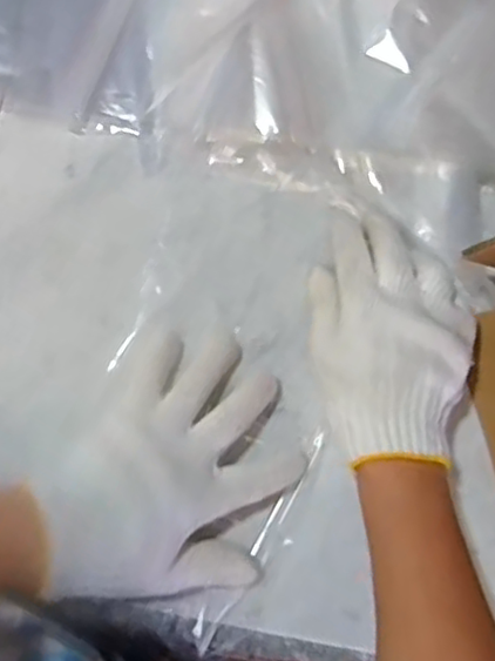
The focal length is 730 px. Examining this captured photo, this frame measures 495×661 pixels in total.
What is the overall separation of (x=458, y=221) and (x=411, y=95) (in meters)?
0.09

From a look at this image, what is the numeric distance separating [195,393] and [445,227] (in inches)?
8.26

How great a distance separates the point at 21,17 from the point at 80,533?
358 millimetres

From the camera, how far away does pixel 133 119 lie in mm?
498

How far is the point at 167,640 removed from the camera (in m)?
0.48

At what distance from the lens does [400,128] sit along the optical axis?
50.7 centimetres

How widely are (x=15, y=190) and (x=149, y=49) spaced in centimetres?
14.2

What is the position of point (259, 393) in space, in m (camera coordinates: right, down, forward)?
(0.006, 0.037, 0.473)

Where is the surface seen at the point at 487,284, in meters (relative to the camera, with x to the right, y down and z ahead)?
(0.160, -0.034, 0.513)

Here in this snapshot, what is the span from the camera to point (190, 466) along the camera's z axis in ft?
1.47

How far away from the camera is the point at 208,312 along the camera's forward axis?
0.49m

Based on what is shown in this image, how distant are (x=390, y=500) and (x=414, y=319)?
10.3cm

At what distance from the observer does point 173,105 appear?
1.603 ft

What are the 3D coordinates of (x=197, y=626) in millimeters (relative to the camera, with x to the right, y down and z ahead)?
(-32, 173, 470)

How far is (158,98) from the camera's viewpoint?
48.8 cm

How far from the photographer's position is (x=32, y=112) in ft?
1.60

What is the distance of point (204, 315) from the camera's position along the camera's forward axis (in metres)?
0.48

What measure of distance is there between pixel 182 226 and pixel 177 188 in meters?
0.03
